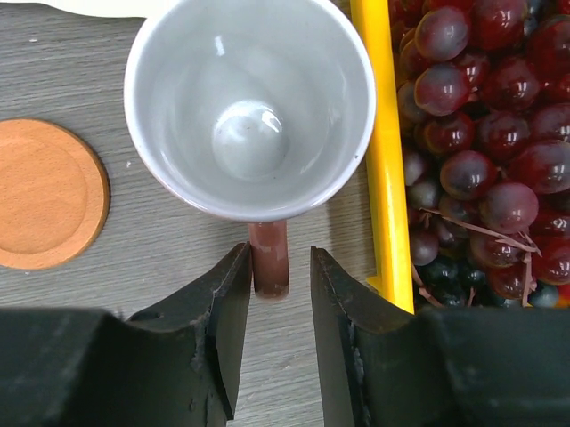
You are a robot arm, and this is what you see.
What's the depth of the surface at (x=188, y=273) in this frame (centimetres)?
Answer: 22.0 cm
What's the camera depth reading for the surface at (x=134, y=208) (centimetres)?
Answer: 21.6 cm
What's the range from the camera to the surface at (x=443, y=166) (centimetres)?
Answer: 14.7 cm
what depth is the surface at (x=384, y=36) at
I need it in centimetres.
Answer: 16.1 cm
